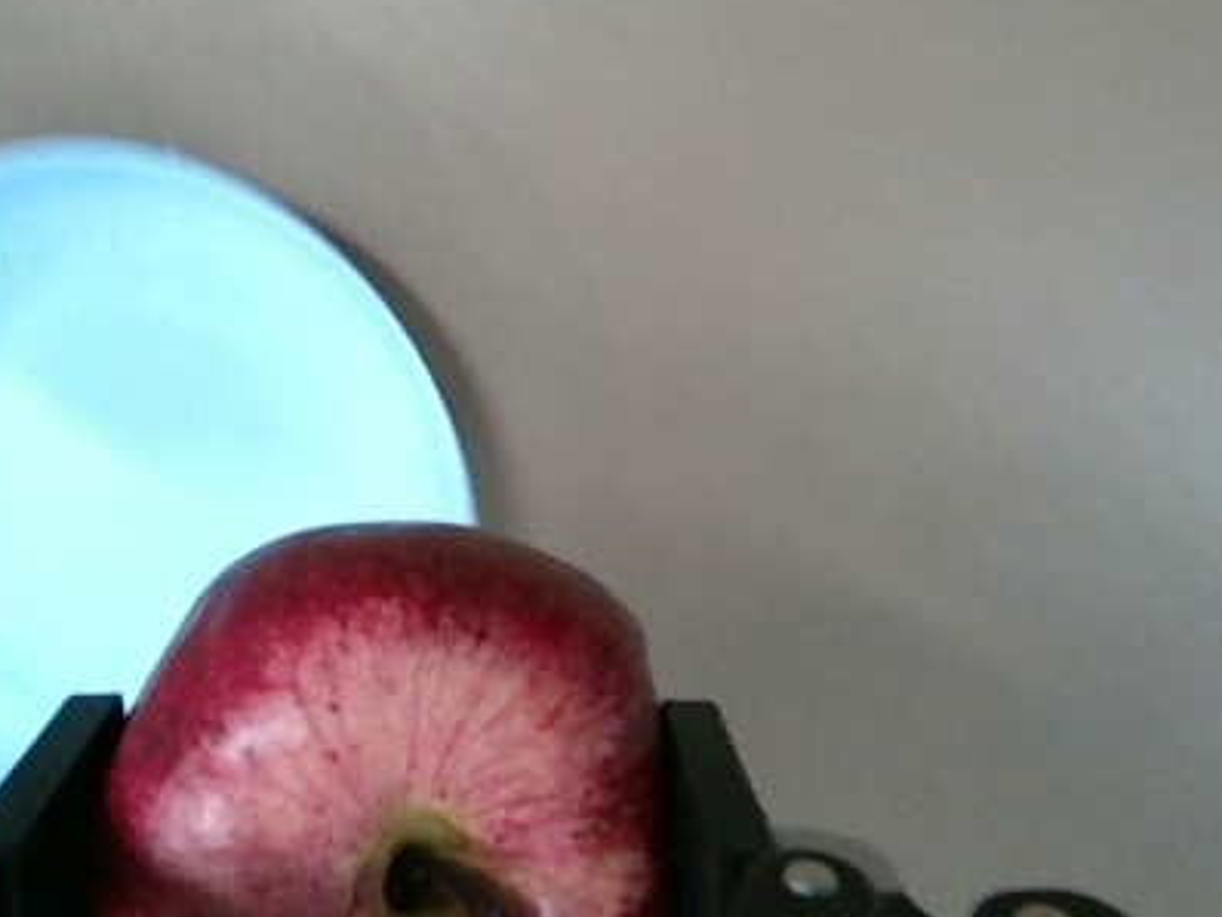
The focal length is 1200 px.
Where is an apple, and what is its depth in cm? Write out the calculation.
Location: (383, 820)
Edges: (106, 793), (660, 793)
Apparent size = 660 - 106 = 554 px
Physical size ≈ 6.1 cm
Depth = focal length * physical size / apparent size = 1200 * 6.1 / 554 = 13.2 cm
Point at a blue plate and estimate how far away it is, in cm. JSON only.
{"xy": [81, 370], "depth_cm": 32.2}
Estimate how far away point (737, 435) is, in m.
0.305
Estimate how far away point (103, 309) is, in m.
0.318
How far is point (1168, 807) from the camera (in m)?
0.303
